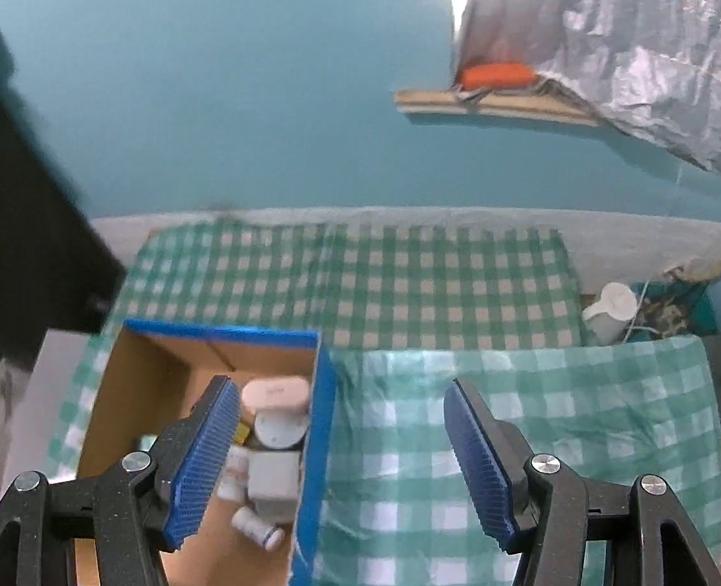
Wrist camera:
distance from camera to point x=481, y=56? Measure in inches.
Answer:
Roughly 25.5 in from the viewpoint.
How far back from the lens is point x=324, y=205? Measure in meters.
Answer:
Close to 0.974 m.
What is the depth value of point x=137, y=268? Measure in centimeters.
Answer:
100.1 cm.
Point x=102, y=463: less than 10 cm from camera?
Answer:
No
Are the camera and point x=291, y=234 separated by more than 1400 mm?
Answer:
No
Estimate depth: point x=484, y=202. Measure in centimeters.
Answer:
90.1 cm.
